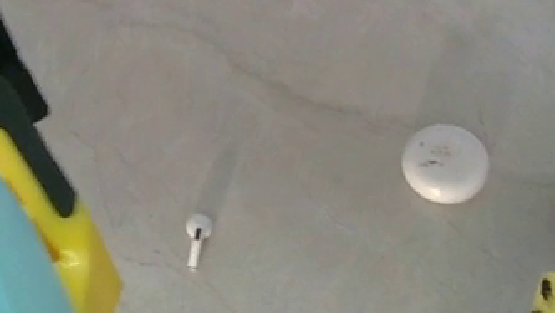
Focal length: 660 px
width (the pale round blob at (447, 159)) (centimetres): 5
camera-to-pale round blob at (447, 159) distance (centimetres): 38
